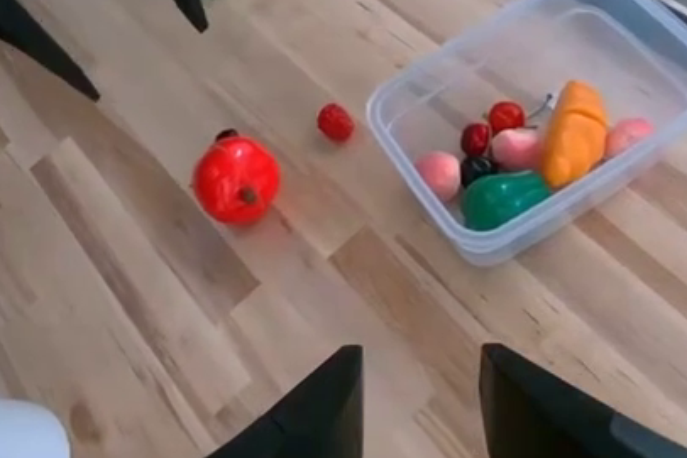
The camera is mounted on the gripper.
Does a forward move of 42 cm take the gripper's fingertips past the dark cherry at [476, 168]? Return JSON.
Answer:
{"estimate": true}
When the small red berry at [334, 119] is moved to the dark cherry at [476, 168], does it go right or left in the photo? Return JSON.
Answer:
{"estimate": "right"}
Does a forward move of 10 cm take the gripper's fingertips past the small red berry at [334, 119]? Return JSON.
Answer:
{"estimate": false}
With this view, which vertical direction should the gripper go to line up with the small red berry at [334, 119]? Return JSON.
Answer:
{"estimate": "up"}
